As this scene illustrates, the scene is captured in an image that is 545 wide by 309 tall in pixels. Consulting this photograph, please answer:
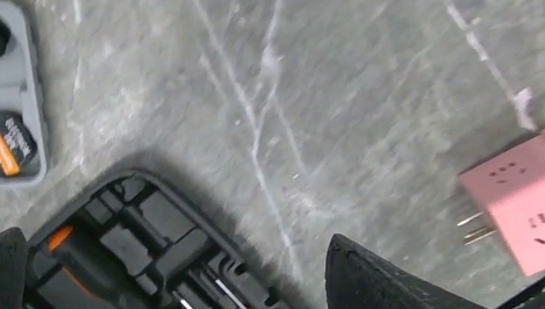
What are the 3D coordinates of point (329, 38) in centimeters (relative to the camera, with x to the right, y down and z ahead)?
(3.7, -7.7, 35.0)

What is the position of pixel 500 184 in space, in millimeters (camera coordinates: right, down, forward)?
(143, 20, 343)

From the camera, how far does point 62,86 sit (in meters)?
0.333

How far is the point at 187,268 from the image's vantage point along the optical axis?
357 millimetres

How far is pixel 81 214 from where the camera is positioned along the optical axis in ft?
1.118

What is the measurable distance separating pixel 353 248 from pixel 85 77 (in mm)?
263

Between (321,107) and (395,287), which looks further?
(321,107)

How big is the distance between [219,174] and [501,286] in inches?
9.28

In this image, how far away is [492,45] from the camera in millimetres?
366

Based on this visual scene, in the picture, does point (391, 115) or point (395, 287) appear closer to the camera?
point (395, 287)

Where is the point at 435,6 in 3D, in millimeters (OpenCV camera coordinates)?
(105, -97, 355)

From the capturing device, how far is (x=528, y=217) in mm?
329

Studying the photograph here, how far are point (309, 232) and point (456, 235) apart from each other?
0.359 ft

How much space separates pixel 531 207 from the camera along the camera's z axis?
12.89 inches

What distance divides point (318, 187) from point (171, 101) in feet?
0.404

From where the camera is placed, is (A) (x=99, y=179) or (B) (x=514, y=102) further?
(B) (x=514, y=102)

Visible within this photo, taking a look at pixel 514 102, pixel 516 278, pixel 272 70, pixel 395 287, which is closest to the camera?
pixel 395 287

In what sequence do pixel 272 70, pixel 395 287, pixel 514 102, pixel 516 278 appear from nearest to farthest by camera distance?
1. pixel 395 287
2. pixel 272 70
3. pixel 514 102
4. pixel 516 278

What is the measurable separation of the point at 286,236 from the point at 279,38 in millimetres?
143

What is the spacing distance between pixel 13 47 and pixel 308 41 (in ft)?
0.646

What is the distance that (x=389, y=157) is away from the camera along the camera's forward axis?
0.375 metres

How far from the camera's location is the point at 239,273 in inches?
13.65

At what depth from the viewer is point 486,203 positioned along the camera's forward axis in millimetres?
335
